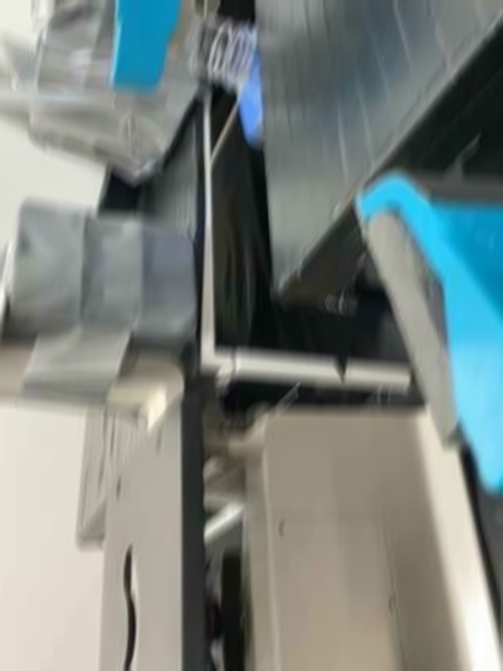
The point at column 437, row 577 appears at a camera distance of 39.0 cm.
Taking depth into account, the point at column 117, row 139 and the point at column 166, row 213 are 7.1 cm apart.
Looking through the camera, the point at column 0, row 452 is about 100.5 cm away.
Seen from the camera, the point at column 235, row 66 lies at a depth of 41.1 cm.
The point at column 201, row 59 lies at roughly 42.3 cm from the camera.
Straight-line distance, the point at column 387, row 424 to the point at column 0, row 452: 73.5 cm.
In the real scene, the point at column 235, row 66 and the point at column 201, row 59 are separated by 2.7 cm, point to point.
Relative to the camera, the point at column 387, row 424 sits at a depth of 42.5 cm.
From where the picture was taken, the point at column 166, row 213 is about 56.7 cm away.
